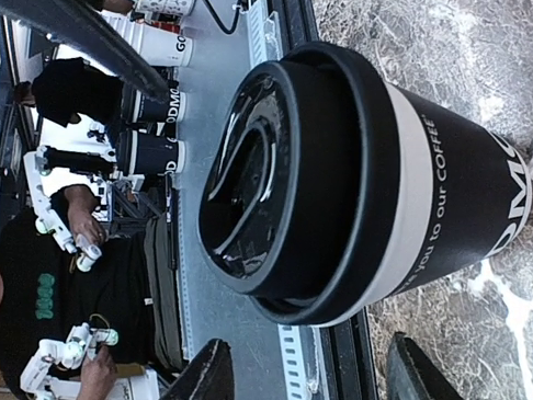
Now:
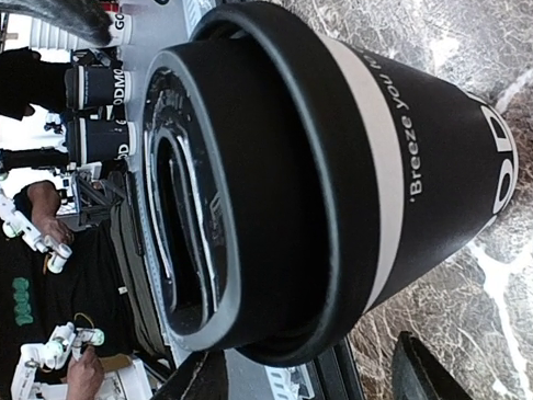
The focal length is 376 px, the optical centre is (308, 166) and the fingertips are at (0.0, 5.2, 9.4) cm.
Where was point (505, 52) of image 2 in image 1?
out of view
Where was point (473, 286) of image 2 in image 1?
[496, 320]
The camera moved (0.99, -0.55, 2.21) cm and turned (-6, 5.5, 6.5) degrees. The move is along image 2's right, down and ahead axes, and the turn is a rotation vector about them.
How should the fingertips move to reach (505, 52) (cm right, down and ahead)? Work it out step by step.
In image 1: out of view, so can't triangulate
Depth ~ 13.4 cm
Right of the camera ~ 8.0 cm
Down from the camera ~ -4.6 cm
From the fingertips = (right, down, depth) - fingertips = (8.0, -4.6, 13.4) - (0.0, 5.2, 9.4) = (8.0, -9.8, 4.0) cm
Between the fingers? no
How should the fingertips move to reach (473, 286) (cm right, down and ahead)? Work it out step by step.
In image 1: (496, 320)
Lens distortion: too large to triangulate
Depth ~ 15.4 cm
Right of the camera ~ 7.5 cm
Down from the camera ~ 5.5 cm
From the fingertips = (right, down, depth) - fingertips = (7.5, 5.5, 15.4) - (0.0, 5.2, 9.4) = (7.5, 0.3, 6.0) cm
Between the fingers? no
